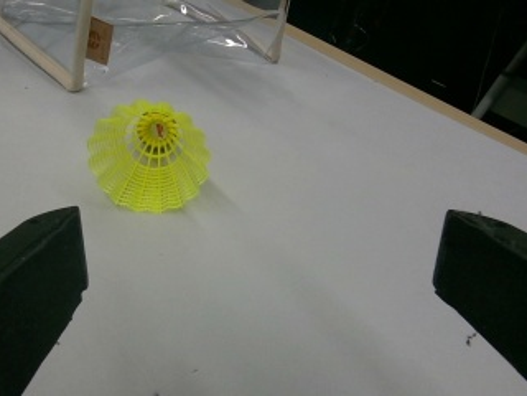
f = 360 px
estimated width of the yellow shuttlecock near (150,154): 6 cm
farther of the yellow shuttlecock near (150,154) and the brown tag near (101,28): The brown tag
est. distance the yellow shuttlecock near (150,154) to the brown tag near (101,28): 12 cm
